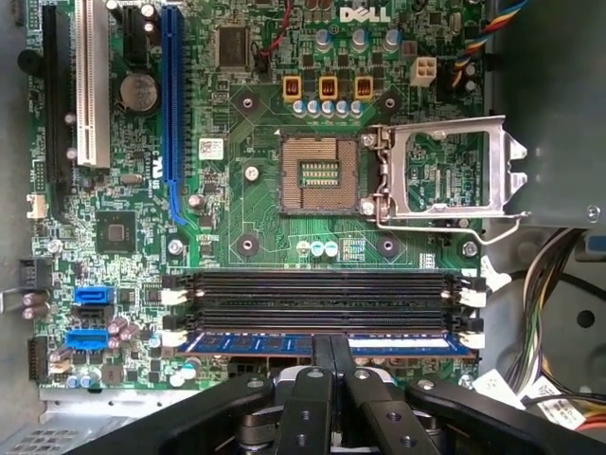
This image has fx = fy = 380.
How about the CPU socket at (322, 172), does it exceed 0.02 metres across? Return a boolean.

True

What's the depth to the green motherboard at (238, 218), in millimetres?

About 201 millimetres from the camera.

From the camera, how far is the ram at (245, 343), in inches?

Close to 7.3 inches.

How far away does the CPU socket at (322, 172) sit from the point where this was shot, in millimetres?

Maybe 198 millimetres.

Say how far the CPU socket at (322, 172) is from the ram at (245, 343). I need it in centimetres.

They're about 9.5 centimetres apart.

